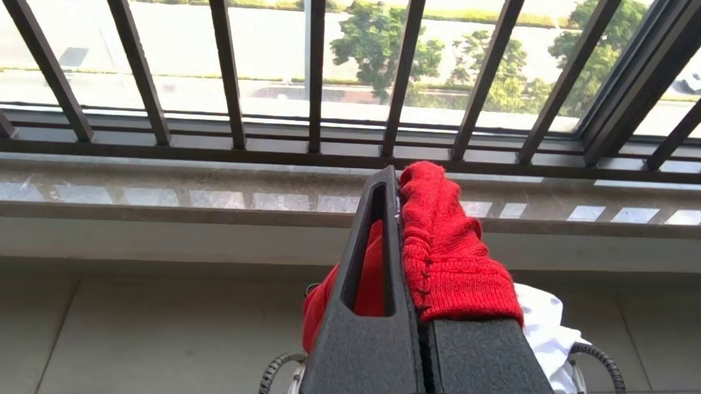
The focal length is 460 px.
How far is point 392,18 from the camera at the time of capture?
0.64 metres

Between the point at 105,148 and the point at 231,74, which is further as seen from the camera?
the point at 105,148

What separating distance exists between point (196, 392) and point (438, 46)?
0.75 metres

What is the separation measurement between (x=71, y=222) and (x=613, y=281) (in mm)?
1143

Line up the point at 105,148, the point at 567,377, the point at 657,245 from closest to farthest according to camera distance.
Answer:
the point at 567,377, the point at 105,148, the point at 657,245

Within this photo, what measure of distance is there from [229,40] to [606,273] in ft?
3.05

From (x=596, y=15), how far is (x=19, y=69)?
2.902 feet

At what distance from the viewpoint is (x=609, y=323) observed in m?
1.00

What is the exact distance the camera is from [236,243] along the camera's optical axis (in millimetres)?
874

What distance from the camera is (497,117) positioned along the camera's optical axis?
0.82 meters

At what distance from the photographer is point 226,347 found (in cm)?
91.3

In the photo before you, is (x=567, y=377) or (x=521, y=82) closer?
(x=567, y=377)

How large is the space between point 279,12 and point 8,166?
567mm

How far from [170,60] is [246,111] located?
14.3cm

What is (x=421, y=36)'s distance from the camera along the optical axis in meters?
0.66

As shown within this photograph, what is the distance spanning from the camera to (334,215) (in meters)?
0.80

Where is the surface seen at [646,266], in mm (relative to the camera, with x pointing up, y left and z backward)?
(-157, -665, -996)

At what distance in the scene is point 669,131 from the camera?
834 millimetres

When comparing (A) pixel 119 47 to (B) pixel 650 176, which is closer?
(A) pixel 119 47

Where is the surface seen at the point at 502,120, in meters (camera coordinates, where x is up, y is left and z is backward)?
(0.142, -0.281, -0.831)

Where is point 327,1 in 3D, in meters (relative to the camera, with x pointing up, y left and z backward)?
(0.262, 0.031, -0.612)

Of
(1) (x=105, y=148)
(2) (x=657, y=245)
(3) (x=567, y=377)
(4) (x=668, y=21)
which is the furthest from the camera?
(2) (x=657, y=245)

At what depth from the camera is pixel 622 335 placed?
3.243ft
